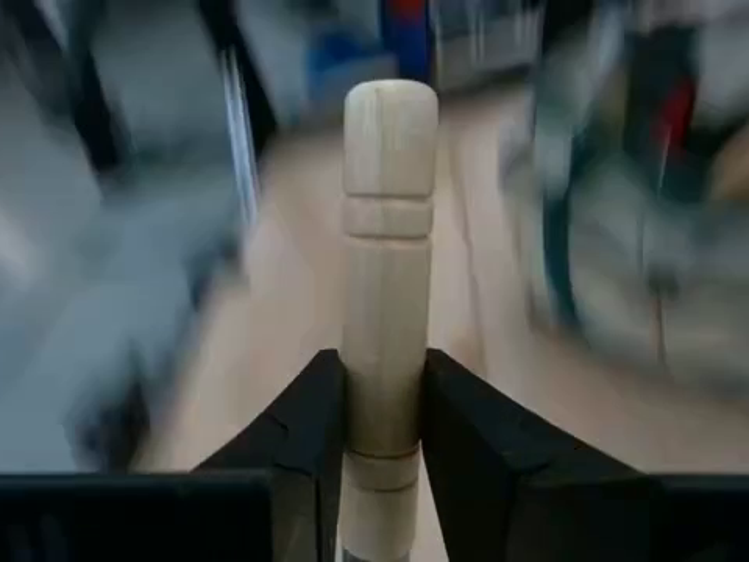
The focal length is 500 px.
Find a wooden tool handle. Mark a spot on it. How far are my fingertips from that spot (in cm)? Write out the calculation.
Where the fingertips would meet: at (375, 368), depth: about 10.9 cm
Wooden tool handle: at (392, 106), depth: about 8.5 cm
Forward = object depth - fingertip depth = 8.5 - 10.9 = -2.4 cm
Right of the fingertips: about 0.1 cm
Down from the fingertips: about -4.8 cm
Distance = sqrt(forward^2 + right^2 + down^2) = sqrt((-2.4)^2 + 0.1^2 + (-4.8)^2) = 5.4 cm
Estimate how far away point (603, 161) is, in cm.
22.8
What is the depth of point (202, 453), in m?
0.336
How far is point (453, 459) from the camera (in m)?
0.078
